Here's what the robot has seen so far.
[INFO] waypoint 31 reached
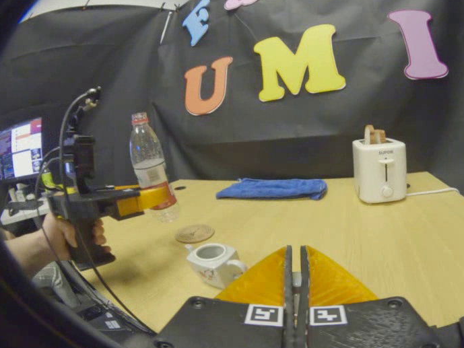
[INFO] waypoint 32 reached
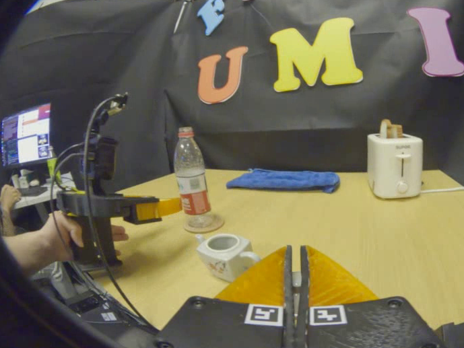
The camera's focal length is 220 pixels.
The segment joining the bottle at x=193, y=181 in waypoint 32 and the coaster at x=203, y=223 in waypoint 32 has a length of 0.11 m.
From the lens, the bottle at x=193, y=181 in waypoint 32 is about 0.42 m away.
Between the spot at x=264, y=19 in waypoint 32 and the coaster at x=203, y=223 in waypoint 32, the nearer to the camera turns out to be the coaster at x=203, y=223 in waypoint 32.
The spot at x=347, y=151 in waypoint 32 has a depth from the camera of 0.64 m.
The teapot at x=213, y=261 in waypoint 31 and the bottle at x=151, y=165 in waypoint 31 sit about 0.18 m from each other.
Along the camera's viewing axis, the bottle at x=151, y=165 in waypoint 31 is 0.33 m out.
